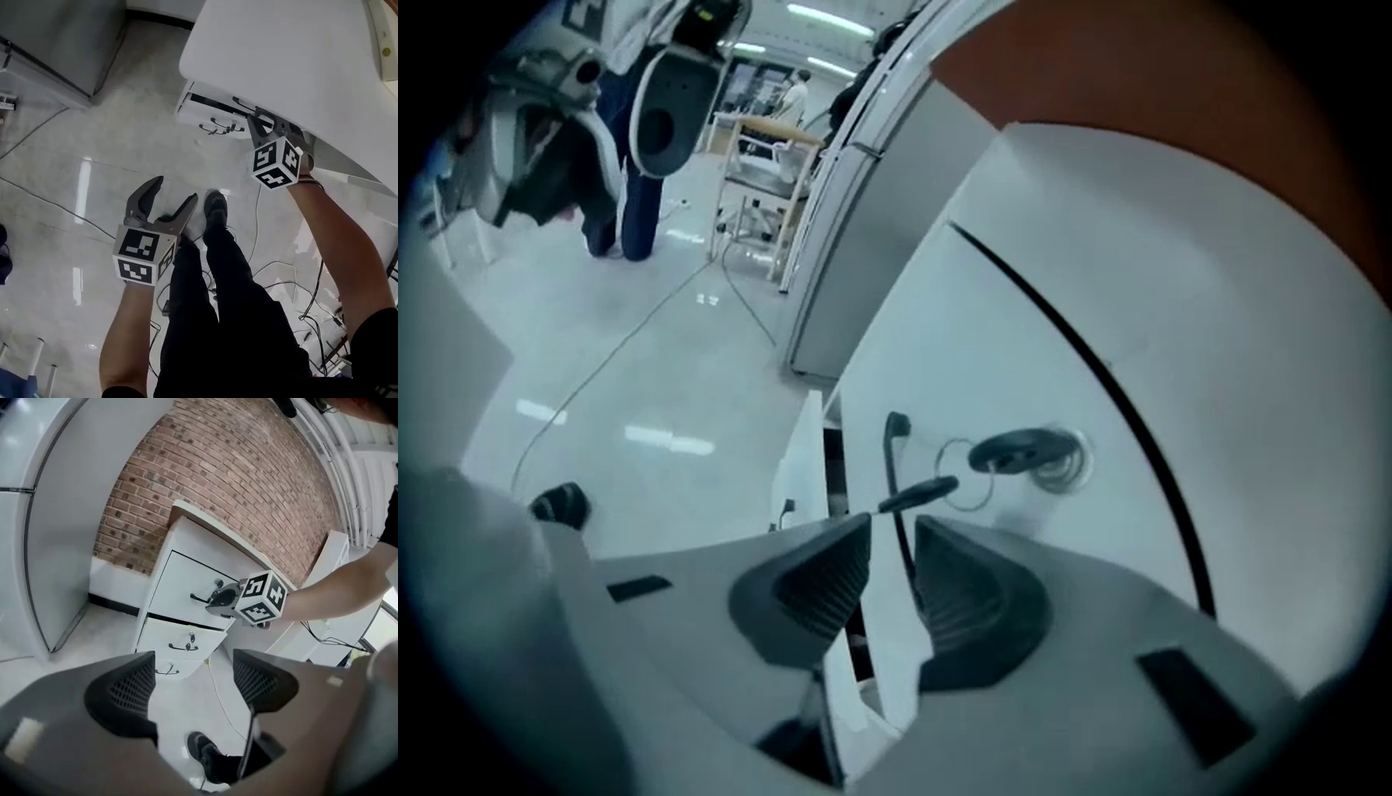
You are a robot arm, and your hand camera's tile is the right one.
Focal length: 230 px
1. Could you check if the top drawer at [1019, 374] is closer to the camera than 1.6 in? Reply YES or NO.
NO
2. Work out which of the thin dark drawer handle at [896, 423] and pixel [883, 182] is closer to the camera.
the thin dark drawer handle at [896, 423]
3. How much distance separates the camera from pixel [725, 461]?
20.6 in
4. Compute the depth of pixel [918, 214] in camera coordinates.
17.9 in
